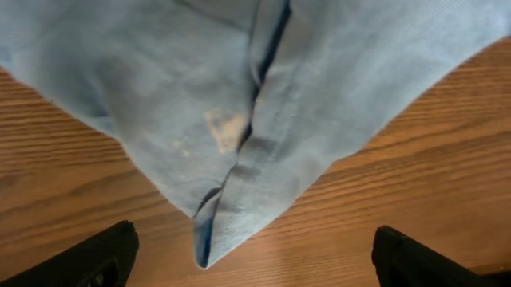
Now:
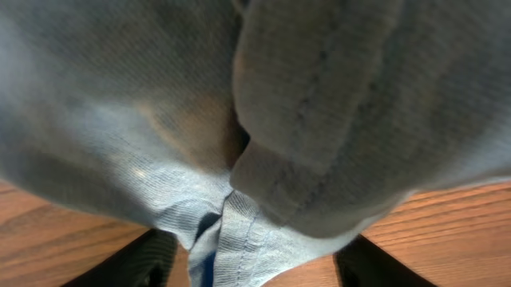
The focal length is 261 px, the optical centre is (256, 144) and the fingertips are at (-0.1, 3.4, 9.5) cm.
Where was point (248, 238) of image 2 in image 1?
[236, 203]
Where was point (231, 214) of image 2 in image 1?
[232, 180]
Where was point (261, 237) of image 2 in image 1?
[245, 202]
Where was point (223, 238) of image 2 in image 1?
[221, 203]
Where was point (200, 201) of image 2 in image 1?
[209, 179]
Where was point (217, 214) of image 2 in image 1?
[219, 188]
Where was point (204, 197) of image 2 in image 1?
[214, 175]
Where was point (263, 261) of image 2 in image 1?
[243, 223]
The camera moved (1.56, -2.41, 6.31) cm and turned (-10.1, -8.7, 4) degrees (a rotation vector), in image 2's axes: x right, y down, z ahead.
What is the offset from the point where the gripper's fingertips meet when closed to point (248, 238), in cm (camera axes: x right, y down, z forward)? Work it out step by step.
In image 1: (236, 203)
Lens distortion: small
Without the rotation = (236, 203) rotated by (10.1, 8.7, -4) degrees = (278, 156)
Parallax in y = 156 - 238 = -82 px
Pixels from centre = 156 - 144 = 12 px
Depth = (focal length * move down - pixels from centre * move ahead) / parallax = (261 * (-2.41) - 12 * 6.31) / (-82) = (-629.01 - 75.72) / (-82) = -704.73 / (-82) = 8.6 cm
Right of the camera = (x - centre x) * depth / focal length = (248 - 256) * 8.6 / 261 = -0.3 cm
Down from the camera = (y - centre y) * depth / focal length = (238 - 144) * 8.6 / 261 = 3.1 cm
Offset = (right, down, depth) - fingertips = (-0.3, 3.1, 8.6) - (-0.1, 3.4, 9.5) = (-0.2, -0.3, -0.9) cm
Between the fingers? yes
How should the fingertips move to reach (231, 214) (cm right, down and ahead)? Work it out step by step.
In image 1: (232, 180)
Lens distortion: small
Without the rotation = (232, 180) rotated by (10.1, 8.7, -4) degrees = (273, 134)
Parallax in y = 134 - 214 = -80 px
Pixels from centre = 134 - 144 = -10 px
Depth = (focal length * move down - pixels from centre * move ahead) / parallax = (261 * (-2.41) - (-10) * 6.31) / (-80) = (-629.01 - (-63.1)) / (-80) = -565.91 / (-80) = 7.1 cm
Right of the camera = (x - centre x) * depth / focal length = (231 - 256) * 7.1 / 261 = -0.7 cm
Down from the camera = (y - centre y) * depth / focal length = (214 - 144) * 7.1 / 261 = 1.9 cm
Offset = (right, down, depth) - fingertips = (-0.7, 1.9, 7.1) - (-0.1, 3.4, 9.5) = (-0.6, -1.5, -2.4) cm
Between the fingers? no
